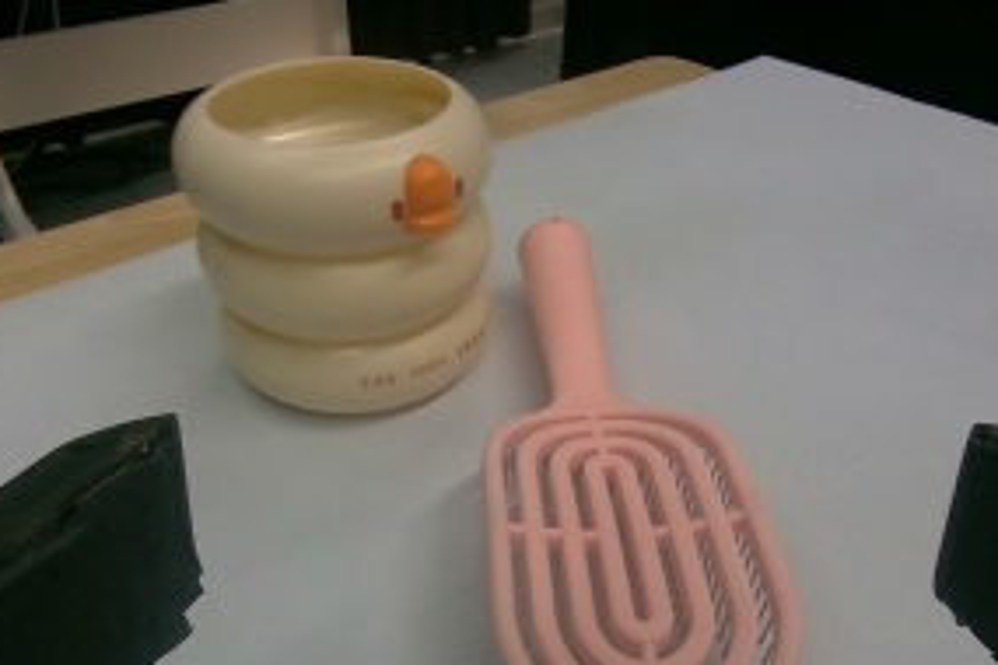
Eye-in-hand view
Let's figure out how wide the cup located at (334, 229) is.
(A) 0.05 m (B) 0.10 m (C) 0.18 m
(B)
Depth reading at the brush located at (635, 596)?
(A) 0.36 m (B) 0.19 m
(B)
